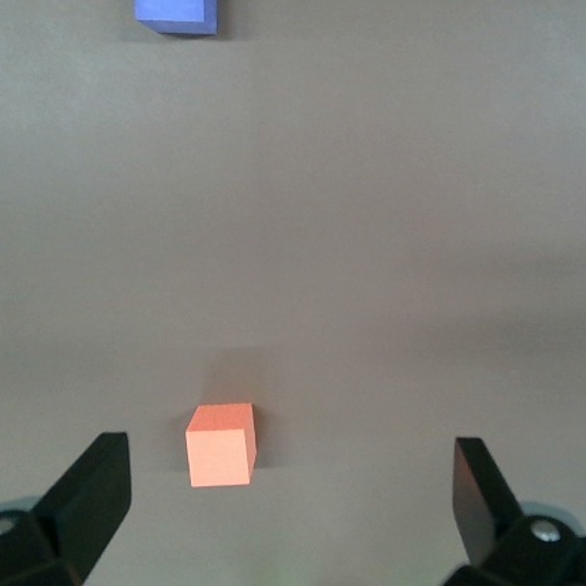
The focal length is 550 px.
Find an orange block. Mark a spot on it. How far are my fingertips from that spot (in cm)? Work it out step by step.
Where the fingertips would meet: pixel (296, 446), depth ~ 16.4 cm
Orange block: pixel (220, 432), depth ~ 55.8 cm
Forward = object depth - fingertip depth = 55.8 - 16.4 = 39.4 cm
Right of the fingertips ~ -10.3 cm
Down from the fingertips ~ 13.0 cm
Total distance = sqrt(forward**2 + right**2 + down**2) = sqrt(39.4**2 + (-10.3)**2 + 13.0**2) = 42.7 cm
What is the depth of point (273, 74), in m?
0.55
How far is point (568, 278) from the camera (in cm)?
59.4
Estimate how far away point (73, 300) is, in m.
0.58
